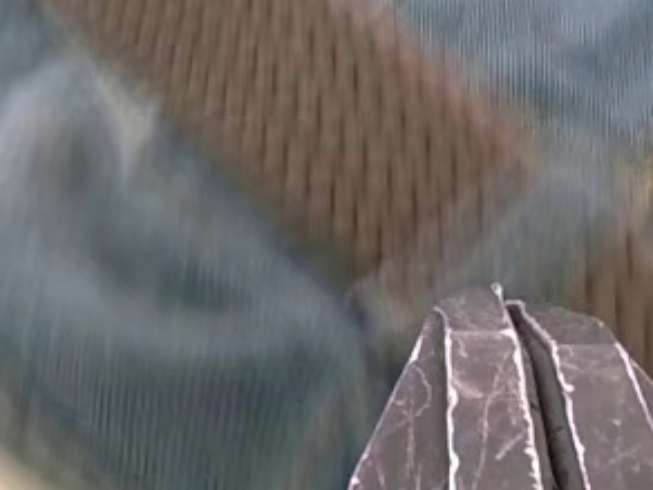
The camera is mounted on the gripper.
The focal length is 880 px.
- Find the depth of pixel (258, 59). Roughly is fine.
- About 145 millimetres.
- I'm wondering how far pixel (238, 1) is from pixel (390, 54). Roughly is fine.
- About 30 millimetres.
- Out of pixel (620, 5) and pixel (604, 347), which is closer in?
- Pixel (604, 347).
- Camera-to-pixel (238, 1) range? Roughly is fine.
- About 150 millimetres.
- depth from camera for pixel (72, 180)
Roughly is fine.
- About 169 millimetres.
- Along the viewing direction, how far away is pixel (226, 108)? Roughly is fine.
- About 143 millimetres.
- Say the depth of pixel (390, 54). Roughly is fine.
- About 139 millimetres.
- Now find how far pixel (258, 59) is from pixel (620, 5). Roughly is fine.
- About 81 millimetres.
